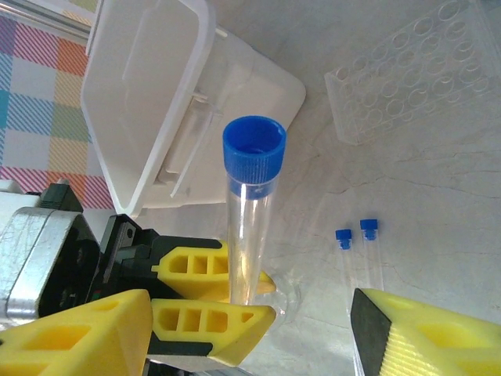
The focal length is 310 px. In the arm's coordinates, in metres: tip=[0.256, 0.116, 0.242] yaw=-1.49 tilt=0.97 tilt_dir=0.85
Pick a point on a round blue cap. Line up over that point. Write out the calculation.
Round blue cap: pixel (254, 140)
Spot straight below the gripper: (451, 265)
Offset right in the image ≈ 0.018 m (measured parallel to the ground, though from here the point appears left of the landing spot)
Offset up in the image ≈ 0.044 m
Image right, in the arm's axes = (cos(yaw), sin(yaw)) = (cos(-1.49), sin(-1.49)) = (0.081, -0.997)
Image up, in the arm's axes = (-sin(yaw), cos(yaw)) = (0.997, 0.081)
Move = offset right × image right + offset up × image up = 0.018 × (0.081, -0.997) + 0.044 × (0.997, 0.081) = (0.045, -0.014) m
Goal = tip + move = (0.256, 0.116) + (0.045, -0.014) = (0.301, 0.102) m
Distance to move = √(0.045² + (-0.014)²) = 0.047 m
Already lined up (within 0.02 m)? 0.047 ≥ 0.02, so no
